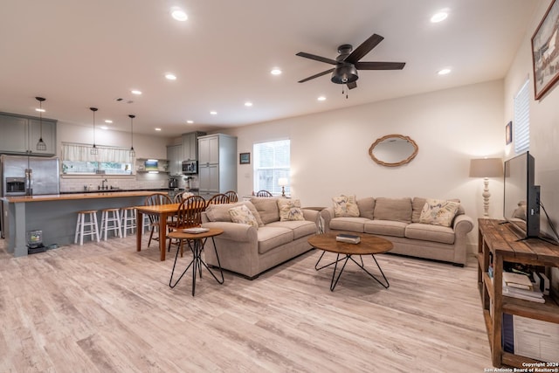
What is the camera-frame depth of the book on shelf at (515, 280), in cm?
177.1
